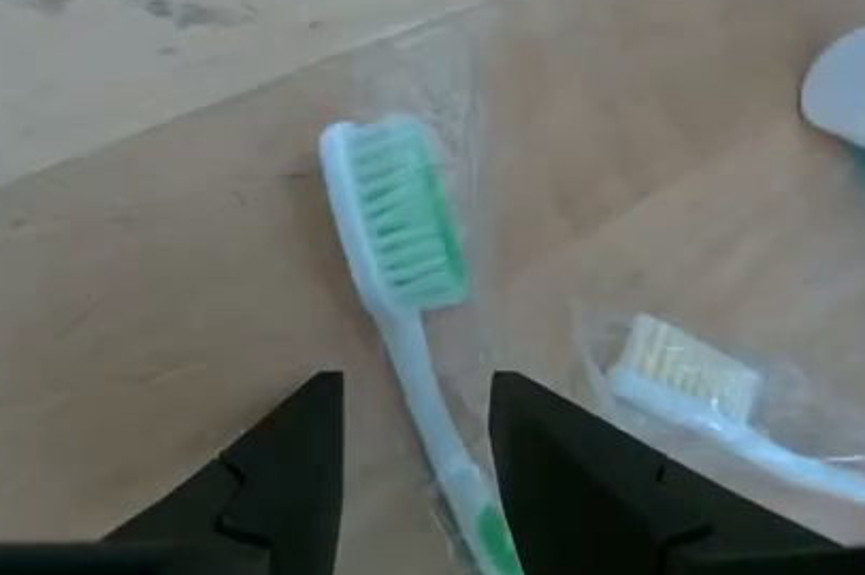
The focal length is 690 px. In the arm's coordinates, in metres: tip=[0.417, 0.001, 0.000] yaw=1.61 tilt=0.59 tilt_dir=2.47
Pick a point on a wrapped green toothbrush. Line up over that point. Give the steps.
Wrapped green toothbrush: pixel (397, 237)
Where the gripper would land: (409, 394)
Gap right in the image: about -0.007 m
Gap up in the image: about 0.023 m
Image right, in the arm's axes = (cos(yaw), sin(yaw)) = (cos(1.61), sin(1.61)) = (-0.039, 0.999)
Image up, in the arm's axes = (-sin(yaw), cos(yaw)) = (-0.999, -0.039)
Move = gap right * image right + gap up * image up = -0.007 * (-0.039, 0.999) + 0.023 * (-0.999, -0.039) = (-0.023, -0.008) m
New position = tip + move = (0.417, 0.001) + (-0.023, -0.008) = (0.394, -0.007) m
Length of the move = sqrt((-0.023)^2 + (-0.008)^2) = 0.024 m
Already lined up (within 0.02 m)? 0.024 >= 0.02, so no
